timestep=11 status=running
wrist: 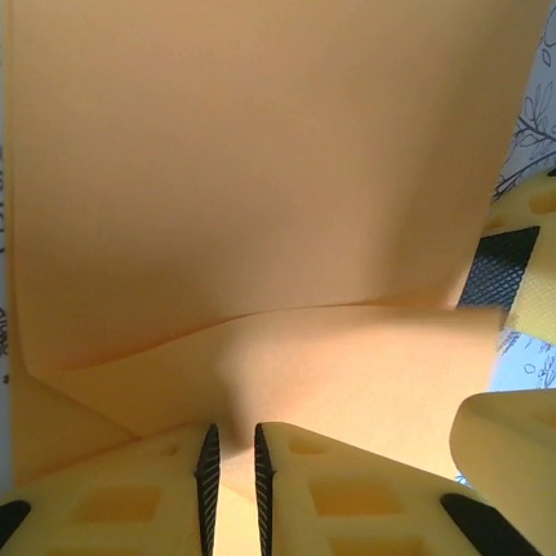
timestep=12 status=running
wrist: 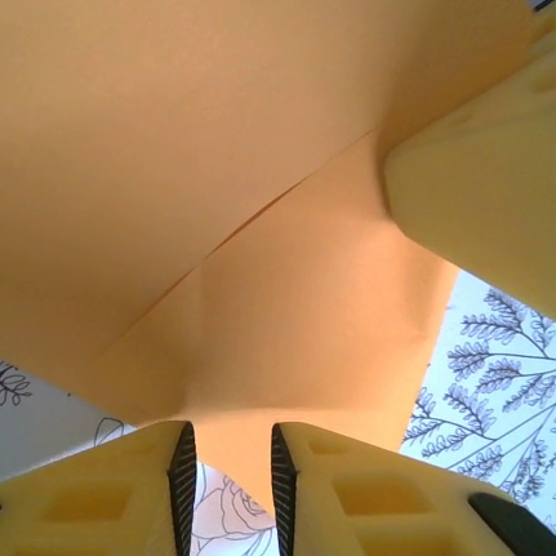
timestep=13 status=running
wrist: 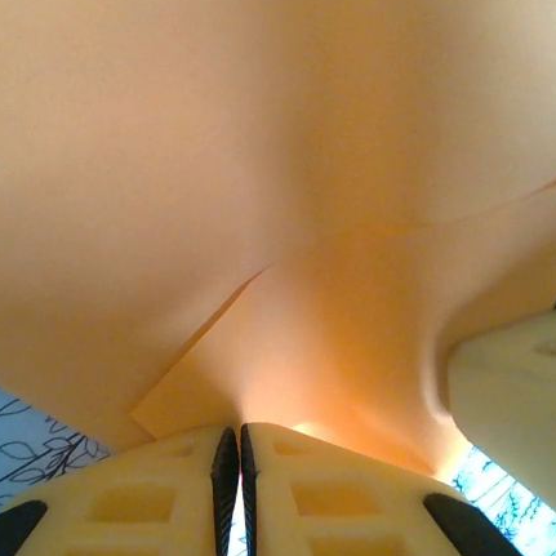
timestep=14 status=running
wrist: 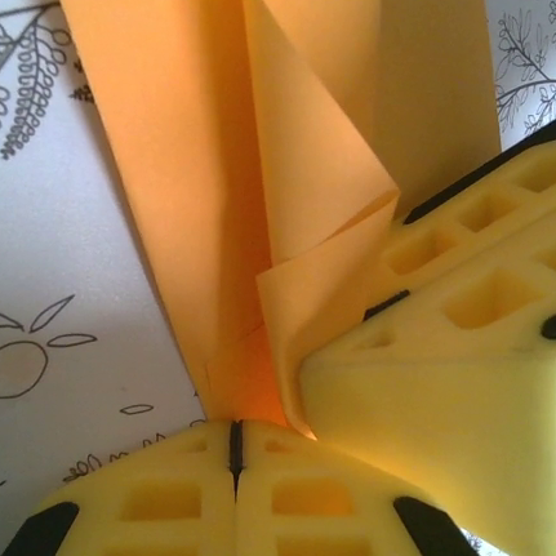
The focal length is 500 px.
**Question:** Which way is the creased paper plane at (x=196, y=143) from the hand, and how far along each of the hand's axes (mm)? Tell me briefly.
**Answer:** 6mm to the left, 55mm up and 4mm forward in the gripper frame.

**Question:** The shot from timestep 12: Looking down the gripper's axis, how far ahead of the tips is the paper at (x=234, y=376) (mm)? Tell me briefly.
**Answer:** Close to 16mm.

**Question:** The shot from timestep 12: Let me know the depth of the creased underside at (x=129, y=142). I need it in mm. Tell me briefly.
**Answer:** I'd estimate 87mm.

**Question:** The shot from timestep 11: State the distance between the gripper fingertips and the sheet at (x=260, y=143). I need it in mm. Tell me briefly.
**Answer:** Something like 55mm.

